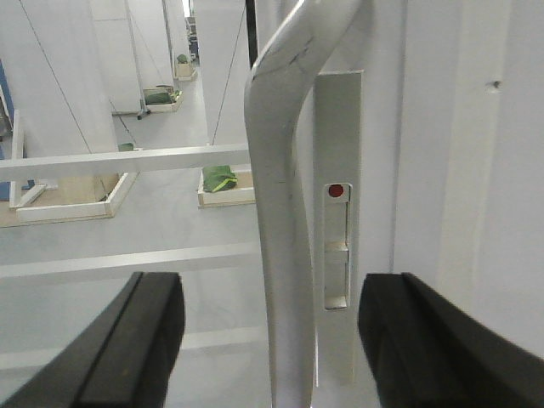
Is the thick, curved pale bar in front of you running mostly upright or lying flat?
Mostly upright.
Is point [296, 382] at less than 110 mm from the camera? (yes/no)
no
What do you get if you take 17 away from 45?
Taking 17 away from 45 leaves 28.
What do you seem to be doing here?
Possibly reaching for the curved pale bar.
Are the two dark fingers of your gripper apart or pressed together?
Apart, so it's open.
